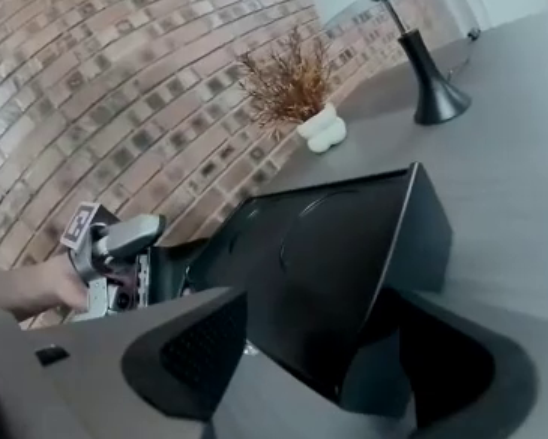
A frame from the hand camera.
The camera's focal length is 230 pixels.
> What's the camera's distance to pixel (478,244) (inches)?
Close to 5.2 in.
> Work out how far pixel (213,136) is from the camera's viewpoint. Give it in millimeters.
636 mm or so.
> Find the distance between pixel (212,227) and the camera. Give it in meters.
0.666 m from the camera.
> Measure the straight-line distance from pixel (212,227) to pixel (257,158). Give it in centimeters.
Close to 25.3 cm.
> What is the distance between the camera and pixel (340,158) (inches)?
Pixel (340,158) sits about 16.1 in away.
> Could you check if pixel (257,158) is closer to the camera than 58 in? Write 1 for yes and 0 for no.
1
